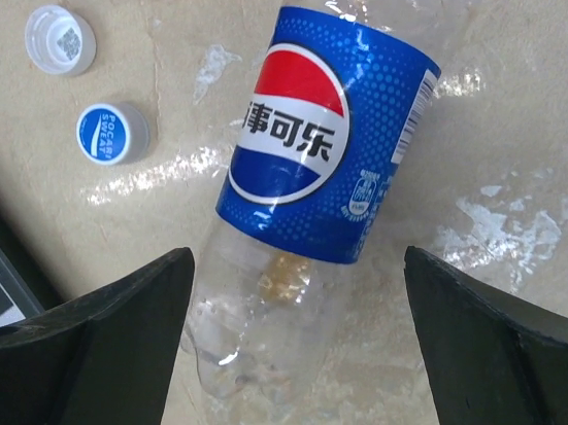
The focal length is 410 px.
Query: A list of the two items meant to run from left to right was accidentally written right to left. Which item heads that mistaken list, the white cap at (60, 40) or the Pepsi bottle at (369, 25)?
Result: The Pepsi bottle
Query: If a pointer landed on the Pepsi bottle at (369, 25) when it was meant for the white cap at (60, 40), which direction would correct it, left or right?
Result: Left
